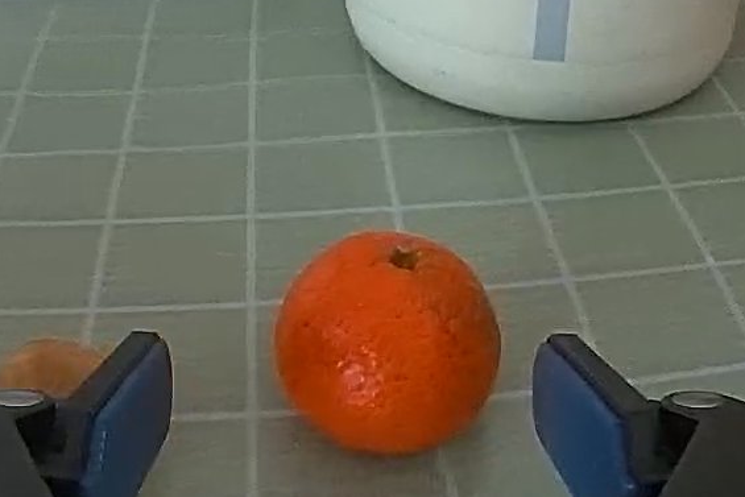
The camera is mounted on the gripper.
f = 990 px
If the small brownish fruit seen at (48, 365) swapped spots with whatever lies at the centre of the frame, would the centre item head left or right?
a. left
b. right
a. left
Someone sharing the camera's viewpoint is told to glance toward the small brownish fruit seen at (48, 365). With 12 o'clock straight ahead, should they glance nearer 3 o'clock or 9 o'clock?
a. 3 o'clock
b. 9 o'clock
b. 9 o'clock
